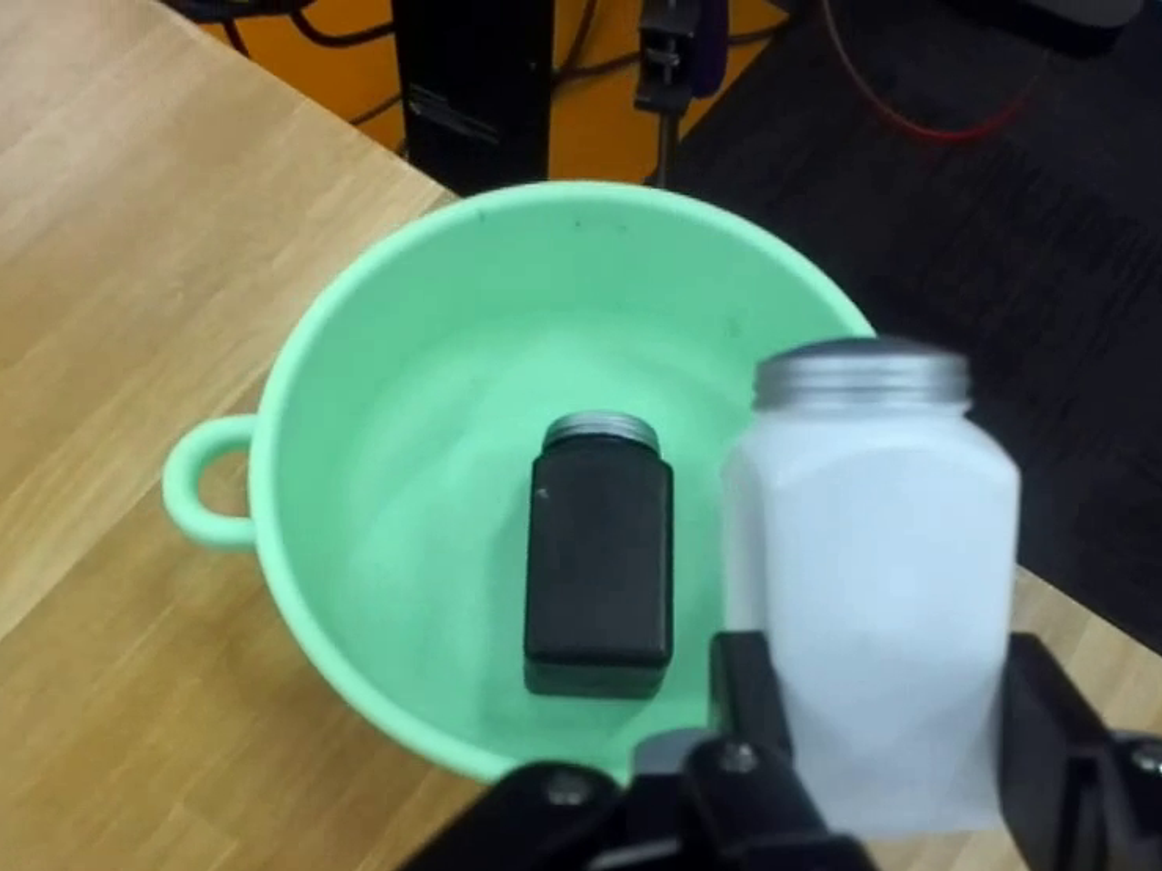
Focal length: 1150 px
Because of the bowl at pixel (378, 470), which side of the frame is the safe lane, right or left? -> Right
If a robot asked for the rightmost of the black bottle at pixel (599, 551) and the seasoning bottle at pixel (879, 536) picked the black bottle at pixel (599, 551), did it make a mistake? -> Yes
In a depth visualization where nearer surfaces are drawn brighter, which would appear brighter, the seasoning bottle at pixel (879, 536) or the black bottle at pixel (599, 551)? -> The seasoning bottle
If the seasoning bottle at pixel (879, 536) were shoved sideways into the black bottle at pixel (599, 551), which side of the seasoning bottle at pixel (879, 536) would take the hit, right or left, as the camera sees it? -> Left
